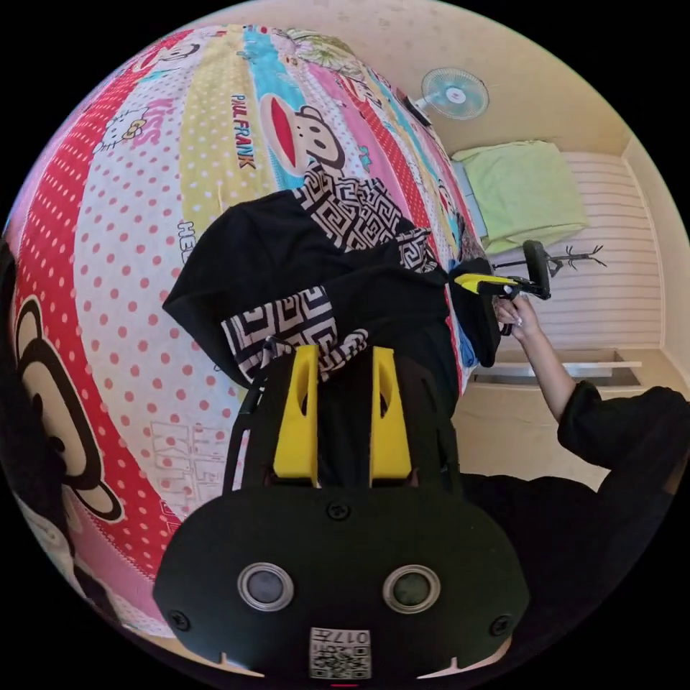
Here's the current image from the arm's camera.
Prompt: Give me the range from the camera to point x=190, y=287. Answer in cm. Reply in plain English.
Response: From the viewpoint of this photo, point x=190, y=287 is 14.2 centimeters away.

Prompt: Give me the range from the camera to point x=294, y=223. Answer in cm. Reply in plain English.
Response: From the viewpoint of this photo, point x=294, y=223 is 21.0 centimeters away.

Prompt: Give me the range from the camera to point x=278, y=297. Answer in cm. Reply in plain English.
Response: From the viewpoint of this photo, point x=278, y=297 is 20.7 centimeters away.

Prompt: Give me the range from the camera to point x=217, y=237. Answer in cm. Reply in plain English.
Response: From the viewpoint of this photo, point x=217, y=237 is 15.4 centimeters away.

